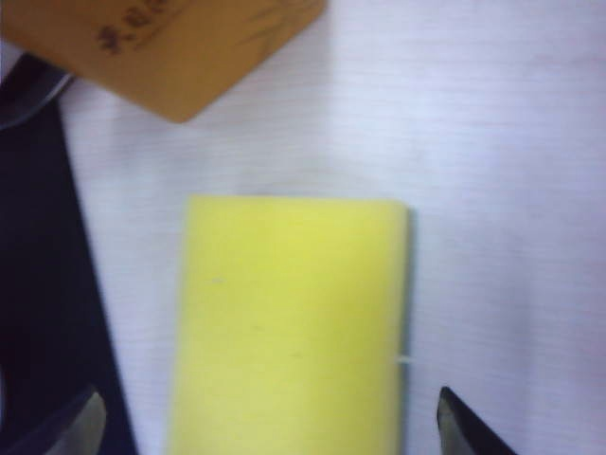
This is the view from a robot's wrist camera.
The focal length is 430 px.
What is the remaining forward travel for the fingers to reach the sponge at pixel <289, 327> (centimeters)? Return JSON.
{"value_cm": 2.6}
How far is the sponge at pixel <289, 327> laterally from where the fingertips are (centimeters)? Return JSON. Use signs: + is right.
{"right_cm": 0.3}
